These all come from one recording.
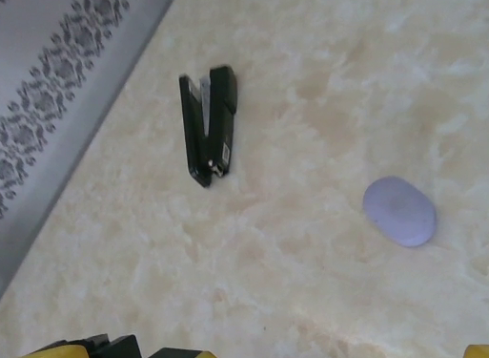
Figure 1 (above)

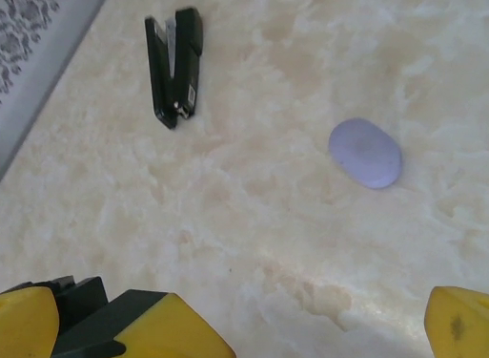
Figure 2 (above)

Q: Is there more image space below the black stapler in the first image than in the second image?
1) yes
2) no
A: 2)
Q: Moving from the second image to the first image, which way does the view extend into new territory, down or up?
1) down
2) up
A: 2)
